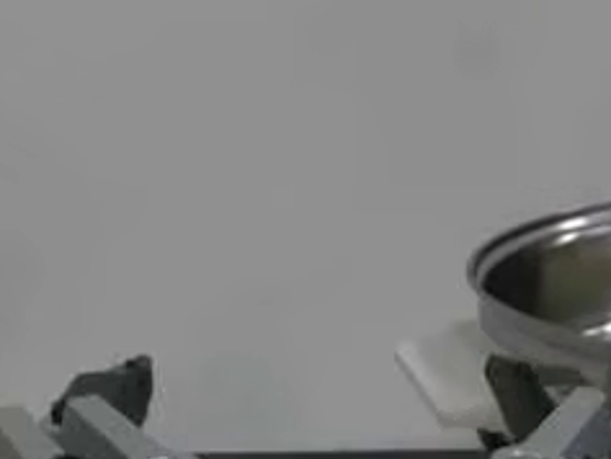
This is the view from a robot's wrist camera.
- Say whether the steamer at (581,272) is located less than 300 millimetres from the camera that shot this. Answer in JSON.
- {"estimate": false}
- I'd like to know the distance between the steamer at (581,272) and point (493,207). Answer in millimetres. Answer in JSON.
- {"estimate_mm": 216}
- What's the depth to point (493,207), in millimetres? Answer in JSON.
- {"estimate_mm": 681}
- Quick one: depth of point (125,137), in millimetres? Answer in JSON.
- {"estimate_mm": 657}
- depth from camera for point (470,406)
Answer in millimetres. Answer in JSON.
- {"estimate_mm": 321}
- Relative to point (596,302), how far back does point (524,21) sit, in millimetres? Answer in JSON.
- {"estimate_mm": 174}
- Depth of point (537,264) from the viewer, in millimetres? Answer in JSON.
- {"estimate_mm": 450}
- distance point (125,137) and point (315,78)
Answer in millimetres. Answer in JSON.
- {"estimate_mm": 156}
